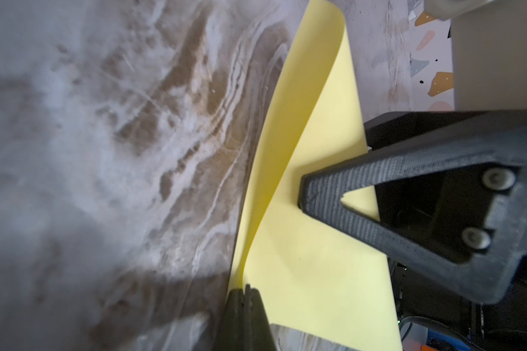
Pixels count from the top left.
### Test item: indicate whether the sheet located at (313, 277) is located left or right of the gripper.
right

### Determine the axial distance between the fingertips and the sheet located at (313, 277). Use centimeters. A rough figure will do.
approx. 1 cm

